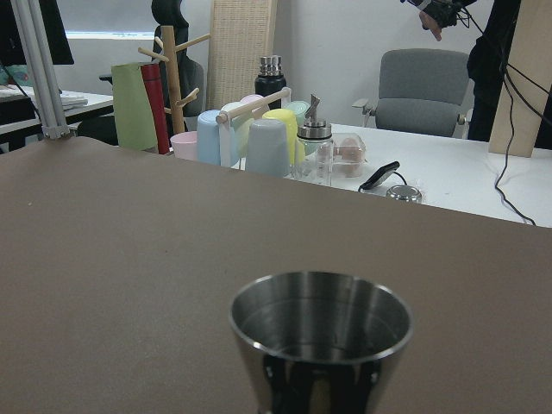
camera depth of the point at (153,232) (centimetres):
43.9
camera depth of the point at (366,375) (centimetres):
14.9
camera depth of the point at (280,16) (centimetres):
229.8
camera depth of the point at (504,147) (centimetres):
96.3
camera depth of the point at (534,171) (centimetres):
87.2
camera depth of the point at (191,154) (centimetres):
73.5
